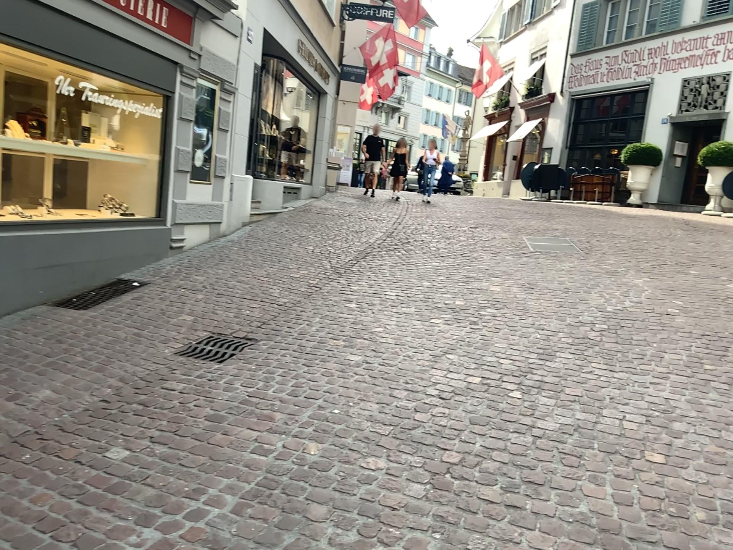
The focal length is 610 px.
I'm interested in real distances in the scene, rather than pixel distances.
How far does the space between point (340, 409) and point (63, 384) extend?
157 centimetres

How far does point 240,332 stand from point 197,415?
1538mm

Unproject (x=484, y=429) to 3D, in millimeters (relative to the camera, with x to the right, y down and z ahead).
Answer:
(608, 761, 3016)

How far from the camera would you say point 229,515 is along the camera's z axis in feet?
7.36

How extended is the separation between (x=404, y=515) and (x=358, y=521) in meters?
0.18

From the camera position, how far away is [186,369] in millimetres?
3729

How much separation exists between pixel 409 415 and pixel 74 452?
1578 millimetres

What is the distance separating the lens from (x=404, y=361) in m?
3.98

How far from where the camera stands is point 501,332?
4.75m

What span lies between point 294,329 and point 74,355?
1571 mm

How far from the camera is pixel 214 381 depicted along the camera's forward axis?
3.56 meters

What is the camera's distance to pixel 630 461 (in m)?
2.74

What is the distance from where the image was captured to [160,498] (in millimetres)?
2350

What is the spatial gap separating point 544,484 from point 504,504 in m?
0.25

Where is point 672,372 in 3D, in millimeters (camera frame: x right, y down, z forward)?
(2006, 624, 3928)

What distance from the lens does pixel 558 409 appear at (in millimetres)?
3279

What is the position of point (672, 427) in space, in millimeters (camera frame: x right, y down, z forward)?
(1590, 771, 3113)

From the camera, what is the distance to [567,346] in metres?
4.40
